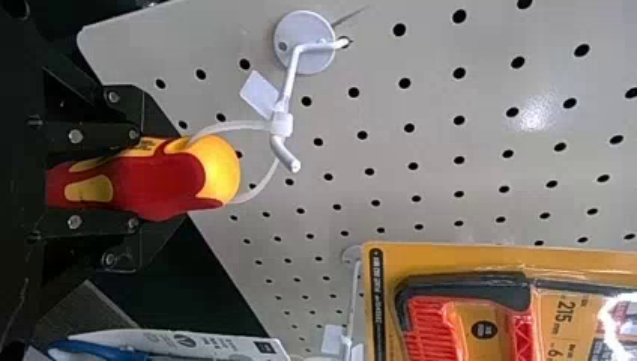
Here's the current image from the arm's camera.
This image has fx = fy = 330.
| pixel column 242, row 313 distance to camera | 428 millimeters |
| farther object (pixel column 502, row 273 | pixel column 555, row 191) | Pixel column 555, row 191 |
| depth of pixel column 490, row 109 | 186 millimeters |
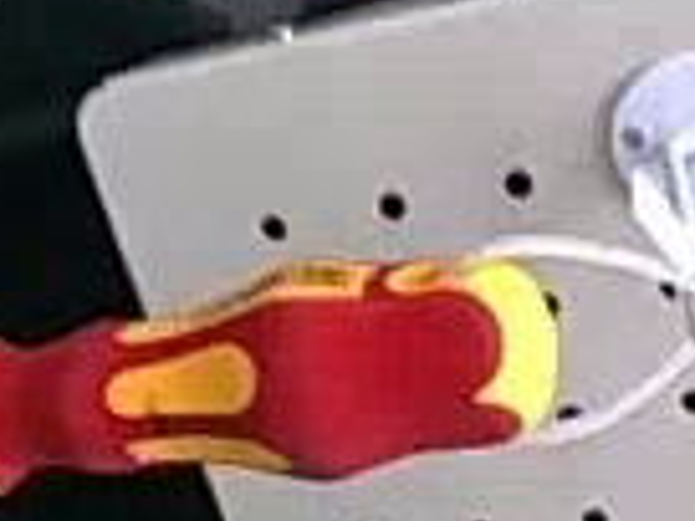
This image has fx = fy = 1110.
| the hook at pixel column 692, row 145 distance to camera | 220 millimeters |
| farther object (the red-and-yellow screwdriver at pixel column 273, row 380 | pixel column 135, row 217) | Pixel column 135, row 217 |
| depth of pixel column 442, row 457 | 270 millimeters |
